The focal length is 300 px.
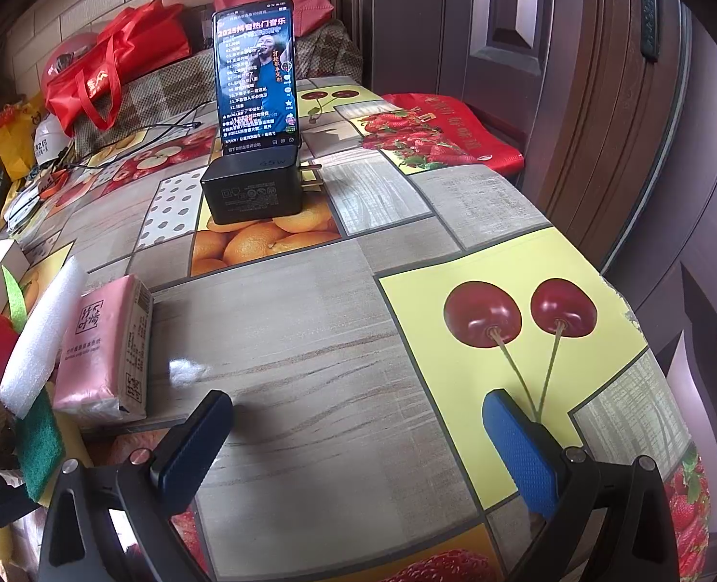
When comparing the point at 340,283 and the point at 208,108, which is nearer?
the point at 340,283

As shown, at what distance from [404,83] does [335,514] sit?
768mm

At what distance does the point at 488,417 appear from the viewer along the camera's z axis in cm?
9.6

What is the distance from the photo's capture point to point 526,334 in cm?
12.2

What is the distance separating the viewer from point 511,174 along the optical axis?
45.1 centimetres

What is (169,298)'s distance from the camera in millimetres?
147

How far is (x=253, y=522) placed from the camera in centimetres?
7.7

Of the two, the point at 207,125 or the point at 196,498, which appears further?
the point at 207,125

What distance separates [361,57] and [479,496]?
2.452 feet

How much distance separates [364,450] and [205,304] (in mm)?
108

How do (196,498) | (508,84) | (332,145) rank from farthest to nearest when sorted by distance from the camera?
1. (508,84)
2. (332,145)
3. (196,498)

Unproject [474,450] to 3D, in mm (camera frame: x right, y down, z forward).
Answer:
(44, 59, 94)

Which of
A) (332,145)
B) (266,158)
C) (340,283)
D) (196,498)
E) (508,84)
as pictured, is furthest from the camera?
(508,84)

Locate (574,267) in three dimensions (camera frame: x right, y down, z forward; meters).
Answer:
(0.126, -0.016, 0.141)

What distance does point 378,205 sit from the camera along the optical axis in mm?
190

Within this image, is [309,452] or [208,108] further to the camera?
[208,108]

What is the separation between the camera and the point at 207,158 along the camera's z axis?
0.885ft

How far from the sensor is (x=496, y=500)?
80 mm

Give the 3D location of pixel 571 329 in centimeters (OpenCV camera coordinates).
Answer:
(10.5, 1.7, 11.9)

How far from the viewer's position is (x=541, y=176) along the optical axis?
38.9cm

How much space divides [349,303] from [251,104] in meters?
0.204

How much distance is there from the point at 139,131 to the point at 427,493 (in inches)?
26.79

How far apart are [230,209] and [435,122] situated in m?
0.506
